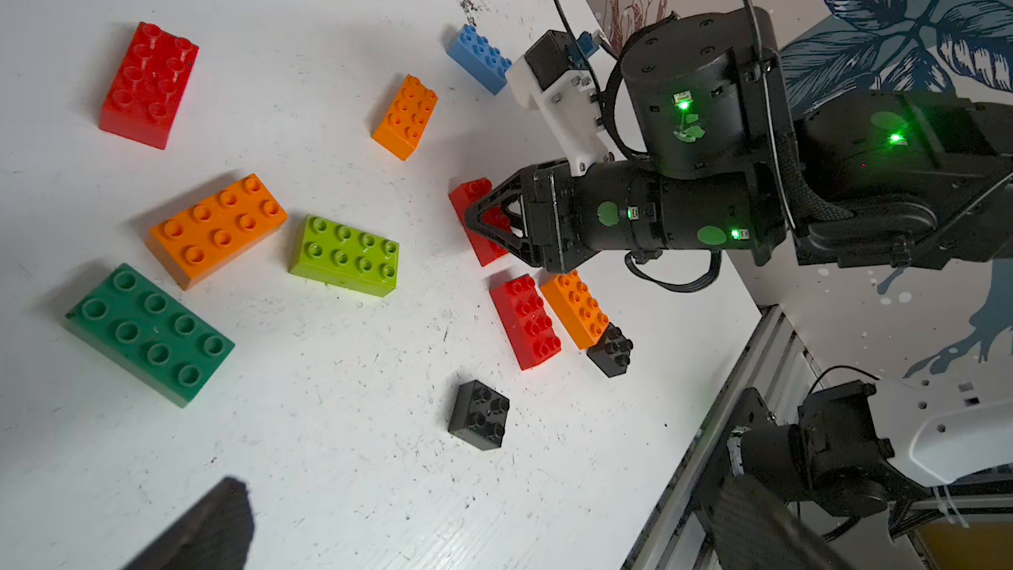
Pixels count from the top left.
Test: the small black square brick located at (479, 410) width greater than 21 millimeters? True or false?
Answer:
True
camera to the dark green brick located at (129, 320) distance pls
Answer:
About 22.0 centimeters.
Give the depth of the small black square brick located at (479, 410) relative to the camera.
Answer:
The small black square brick located at (479, 410) sits about 31.8 centimeters away.
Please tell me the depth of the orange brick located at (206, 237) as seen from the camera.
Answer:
The camera is 25.7 centimeters from the orange brick located at (206, 237).
